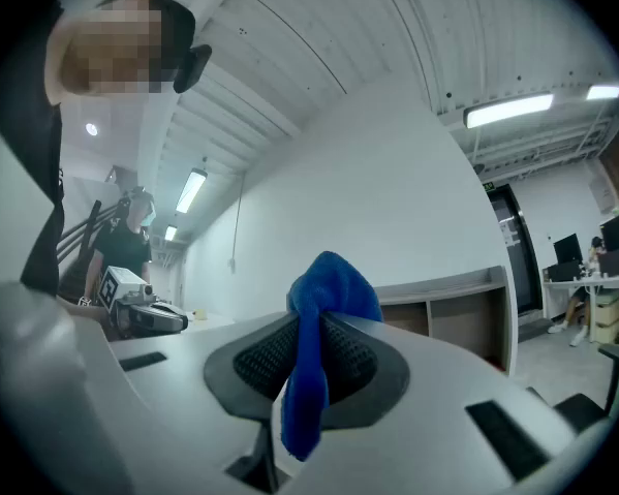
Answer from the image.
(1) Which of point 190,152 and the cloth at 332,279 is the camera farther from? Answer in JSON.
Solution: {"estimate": "point 190,152"}
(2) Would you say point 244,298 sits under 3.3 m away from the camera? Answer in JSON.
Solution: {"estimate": true}
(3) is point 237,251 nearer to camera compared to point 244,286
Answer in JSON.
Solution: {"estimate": false}
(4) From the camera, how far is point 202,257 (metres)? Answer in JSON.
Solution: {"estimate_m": 2.6}
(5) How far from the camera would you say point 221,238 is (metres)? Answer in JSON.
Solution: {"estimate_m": 2.1}
